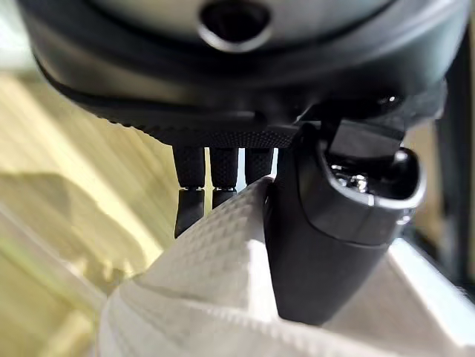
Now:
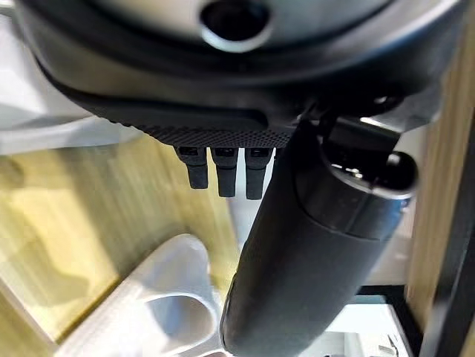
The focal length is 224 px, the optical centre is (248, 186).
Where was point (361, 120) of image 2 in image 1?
moved
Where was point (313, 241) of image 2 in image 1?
on the gripper
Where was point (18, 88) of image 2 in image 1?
out of view
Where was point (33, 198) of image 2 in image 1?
out of view
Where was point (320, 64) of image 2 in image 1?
on the gripper
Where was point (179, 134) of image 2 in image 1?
on the gripper
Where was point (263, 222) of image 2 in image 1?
on the gripper
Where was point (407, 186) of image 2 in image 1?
on the gripper
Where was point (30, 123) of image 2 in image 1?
out of view
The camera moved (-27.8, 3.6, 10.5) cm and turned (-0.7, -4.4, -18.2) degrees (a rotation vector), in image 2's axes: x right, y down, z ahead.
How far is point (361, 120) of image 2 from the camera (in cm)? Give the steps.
In image 1: it moved, so can't triangulate
Estimated depth ≈ 5.1 cm
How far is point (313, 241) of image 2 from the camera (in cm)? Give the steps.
In image 1: it moves with the camera, so can't triangulate
Estimated depth ≈ 5.8 cm
